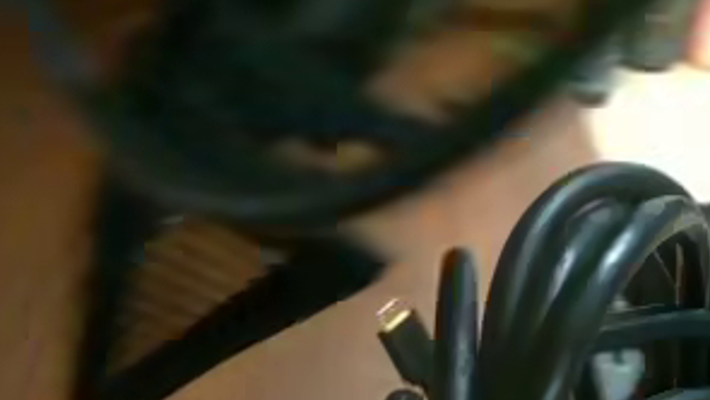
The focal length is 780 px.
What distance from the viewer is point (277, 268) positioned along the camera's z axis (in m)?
0.180

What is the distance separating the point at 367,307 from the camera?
21.15 inches

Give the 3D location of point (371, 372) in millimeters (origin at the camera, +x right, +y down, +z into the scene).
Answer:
(13, 107, 499)

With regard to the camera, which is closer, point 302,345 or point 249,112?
point 249,112

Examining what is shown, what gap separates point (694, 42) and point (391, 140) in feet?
8.394

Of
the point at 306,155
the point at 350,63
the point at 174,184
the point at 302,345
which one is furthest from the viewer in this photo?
the point at 302,345

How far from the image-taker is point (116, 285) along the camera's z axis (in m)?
0.181

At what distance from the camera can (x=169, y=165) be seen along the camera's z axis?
15.8cm

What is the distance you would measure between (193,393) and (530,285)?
1.376 ft

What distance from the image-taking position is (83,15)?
2.637 feet

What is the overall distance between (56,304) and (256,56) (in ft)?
1.325

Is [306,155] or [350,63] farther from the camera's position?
[350,63]

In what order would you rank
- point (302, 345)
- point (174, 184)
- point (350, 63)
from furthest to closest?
point (302, 345), point (350, 63), point (174, 184)

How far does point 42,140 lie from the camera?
0.657 meters

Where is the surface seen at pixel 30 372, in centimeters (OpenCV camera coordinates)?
(-18.4, 9.9, 49.7)

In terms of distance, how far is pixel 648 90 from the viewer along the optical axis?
2.334 metres

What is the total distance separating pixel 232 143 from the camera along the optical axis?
17.0 centimetres

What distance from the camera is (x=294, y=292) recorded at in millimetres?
182

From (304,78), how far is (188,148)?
33 mm

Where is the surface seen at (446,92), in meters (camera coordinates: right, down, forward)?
(0.087, -0.101, 0.729)

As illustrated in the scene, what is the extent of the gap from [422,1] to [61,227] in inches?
17.47

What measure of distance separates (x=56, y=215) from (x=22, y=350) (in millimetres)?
117
